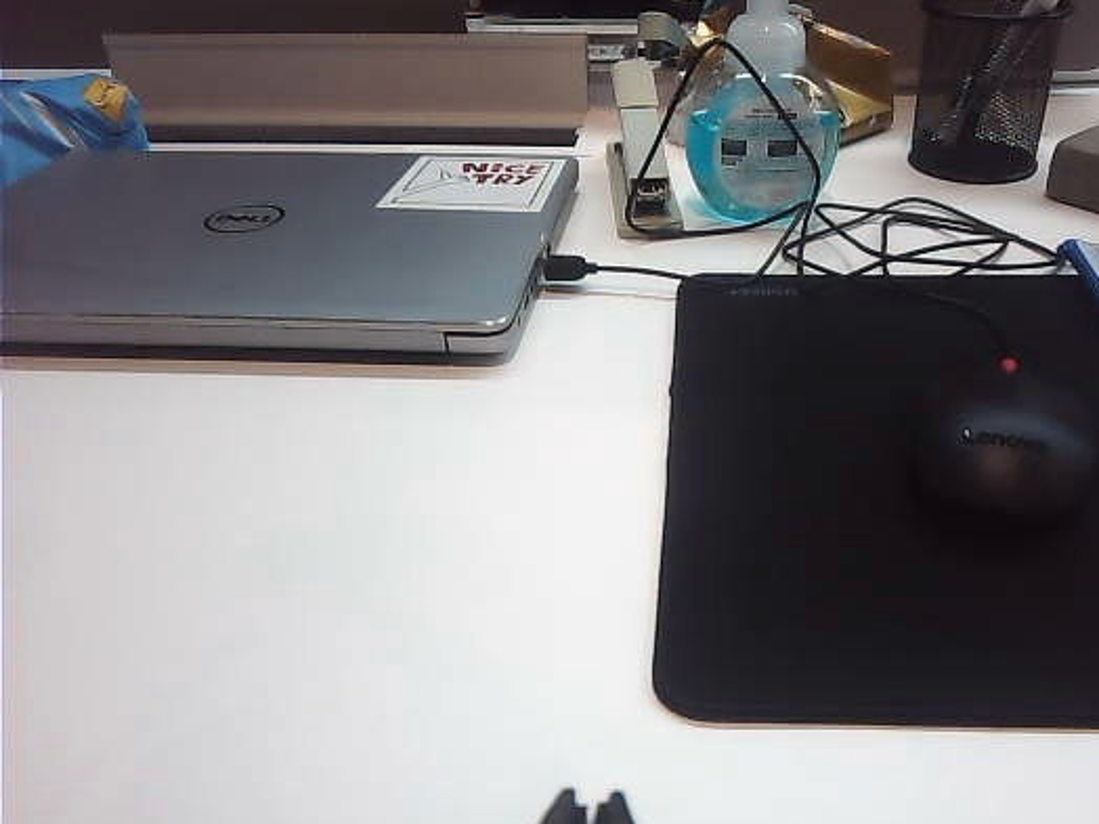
Operator: Check this for me: is the mouse seen at <1003, 447> wider than 0.024 m?
(A) No
(B) Yes
Robot: (B)
Operator: Relative to where the silver laptop seen at <309, 254> is, is the mouse seen at <1003, 447> closer to the lens or farther from it?
(A) closer
(B) farther
Robot: (A)
Operator: In the picture, is the silver laptop seen at <309, 254> further left or further right than the mouse seen at <1003, 447>?
(A) left
(B) right
Robot: (A)
Operator: Take the silver laptop seen at <309, 254> as the reference point: in the frame, is the mouse seen at <1003, 447> up or down from it?
(A) down
(B) up
Robot: (A)
